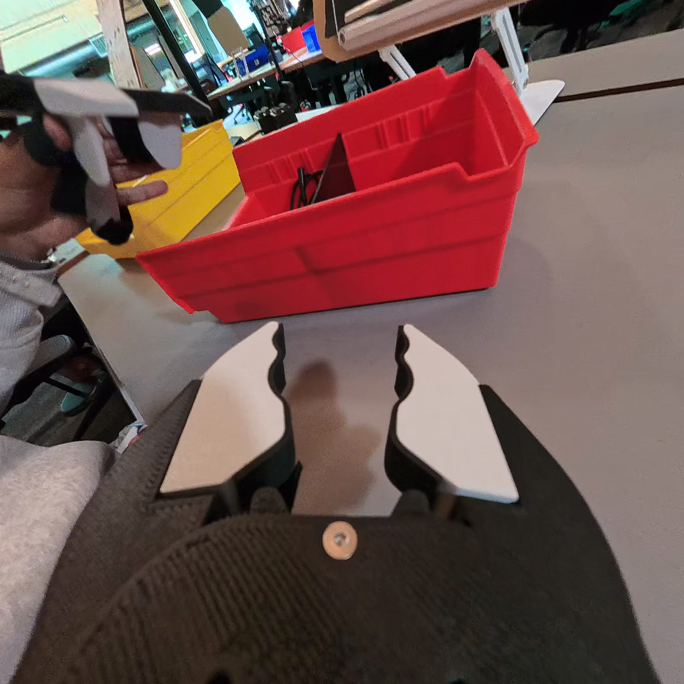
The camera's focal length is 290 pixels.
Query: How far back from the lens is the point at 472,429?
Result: Approximately 77 mm
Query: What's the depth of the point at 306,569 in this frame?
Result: Approximately 47 mm
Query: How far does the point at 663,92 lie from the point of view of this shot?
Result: Approximately 300 mm
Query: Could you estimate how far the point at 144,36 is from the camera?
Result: Approximately 4035 mm
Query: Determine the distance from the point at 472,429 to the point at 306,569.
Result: Approximately 53 mm
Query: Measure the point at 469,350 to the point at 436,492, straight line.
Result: Approximately 148 mm
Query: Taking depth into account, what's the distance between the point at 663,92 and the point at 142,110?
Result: Approximately 513 mm
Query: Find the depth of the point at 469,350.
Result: Approximately 196 mm
